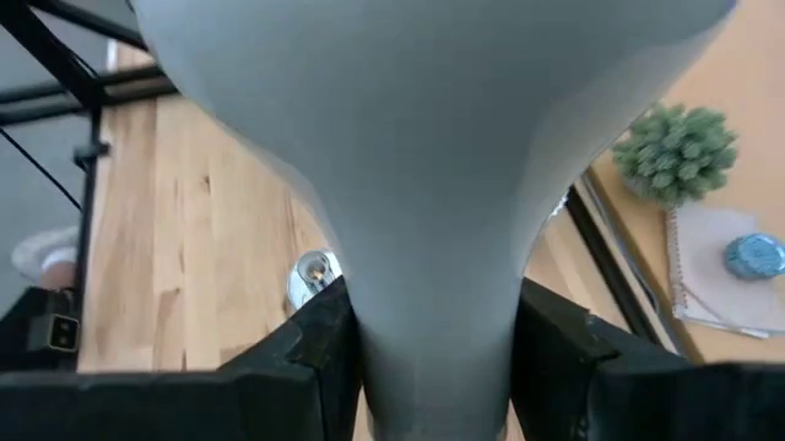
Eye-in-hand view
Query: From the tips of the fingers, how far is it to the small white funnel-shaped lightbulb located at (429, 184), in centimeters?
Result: From the end effector fingertips to the small white funnel-shaped lightbulb located at (429, 184) it is 5.4 centimeters.
